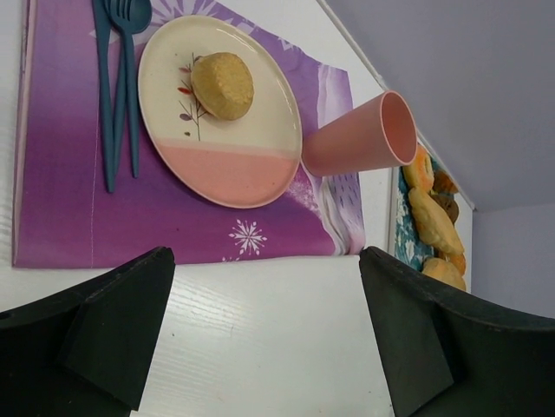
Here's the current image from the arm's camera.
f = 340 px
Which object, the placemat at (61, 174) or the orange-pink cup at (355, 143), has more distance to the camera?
orange-pink cup
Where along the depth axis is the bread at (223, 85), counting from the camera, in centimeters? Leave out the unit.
32
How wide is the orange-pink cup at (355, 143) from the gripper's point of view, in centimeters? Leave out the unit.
7
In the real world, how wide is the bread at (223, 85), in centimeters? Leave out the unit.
6
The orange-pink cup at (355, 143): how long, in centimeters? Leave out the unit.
14
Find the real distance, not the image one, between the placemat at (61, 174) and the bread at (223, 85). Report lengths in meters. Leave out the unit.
0.16
